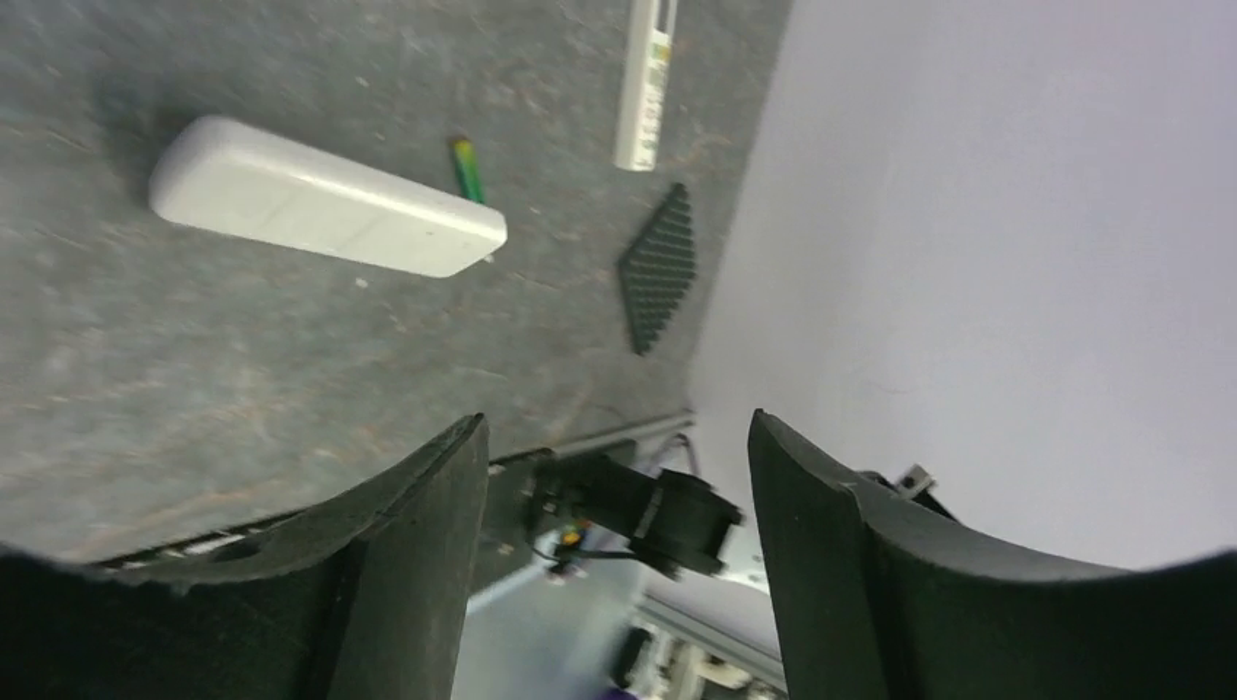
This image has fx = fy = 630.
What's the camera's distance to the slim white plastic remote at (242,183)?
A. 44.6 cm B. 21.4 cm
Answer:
B
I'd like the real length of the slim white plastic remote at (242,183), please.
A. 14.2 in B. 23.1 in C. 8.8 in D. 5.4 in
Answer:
D
